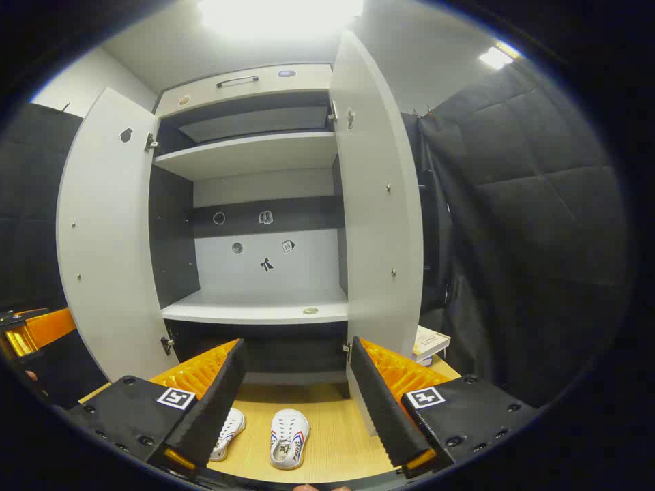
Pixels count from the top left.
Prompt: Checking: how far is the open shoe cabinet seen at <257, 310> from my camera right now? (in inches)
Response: Approx. 18.3in

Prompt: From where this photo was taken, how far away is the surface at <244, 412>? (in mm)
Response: Approx. 372mm

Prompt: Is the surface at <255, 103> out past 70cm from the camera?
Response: No

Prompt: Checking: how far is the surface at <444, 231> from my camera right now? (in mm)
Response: Approx. 969mm

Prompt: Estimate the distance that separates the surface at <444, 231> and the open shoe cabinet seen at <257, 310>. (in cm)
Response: Approx. 93.1cm

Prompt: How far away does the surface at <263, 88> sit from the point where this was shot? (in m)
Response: Approx. 0.370m

